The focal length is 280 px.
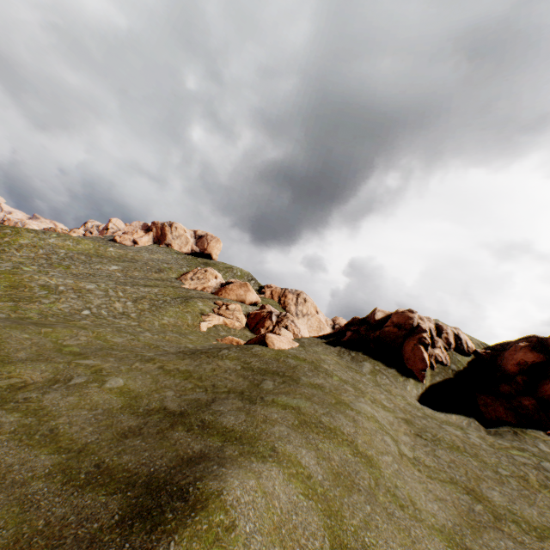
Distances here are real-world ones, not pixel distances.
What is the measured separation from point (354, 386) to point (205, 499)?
41.6ft

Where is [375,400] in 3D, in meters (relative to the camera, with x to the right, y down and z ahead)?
(5.65, 7.04, 15.38)

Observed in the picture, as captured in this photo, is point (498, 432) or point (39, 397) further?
point (498, 432)

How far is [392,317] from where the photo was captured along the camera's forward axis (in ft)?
80.0

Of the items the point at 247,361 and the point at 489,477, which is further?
the point at 247,361

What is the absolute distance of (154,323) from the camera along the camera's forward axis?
31.9 m

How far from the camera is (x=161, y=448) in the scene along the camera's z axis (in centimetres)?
791

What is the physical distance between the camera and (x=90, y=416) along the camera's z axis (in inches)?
395

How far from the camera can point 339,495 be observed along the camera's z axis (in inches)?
291

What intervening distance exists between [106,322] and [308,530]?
27871 millimetres

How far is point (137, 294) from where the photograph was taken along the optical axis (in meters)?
40.7

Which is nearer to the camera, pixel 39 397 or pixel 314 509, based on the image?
pixel 314 509

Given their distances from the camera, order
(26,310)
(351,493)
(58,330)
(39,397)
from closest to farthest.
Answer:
(351,493), (39,397), (58,330), (26,310)

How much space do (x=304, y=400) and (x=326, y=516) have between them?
577 cm

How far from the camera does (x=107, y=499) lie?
19.0ft

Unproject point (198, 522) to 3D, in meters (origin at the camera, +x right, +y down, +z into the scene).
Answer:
(-1.39, 4.46, 4.96)

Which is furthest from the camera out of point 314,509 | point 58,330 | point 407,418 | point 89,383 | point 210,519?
point 58,330

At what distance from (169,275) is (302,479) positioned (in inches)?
2592

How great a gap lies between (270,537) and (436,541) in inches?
198

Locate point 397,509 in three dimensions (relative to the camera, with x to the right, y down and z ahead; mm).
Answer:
(3451, 6600, 7750)

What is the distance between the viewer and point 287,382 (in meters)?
14.5

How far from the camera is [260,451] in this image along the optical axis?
8055 millimetres

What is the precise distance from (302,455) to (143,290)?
41703 mm
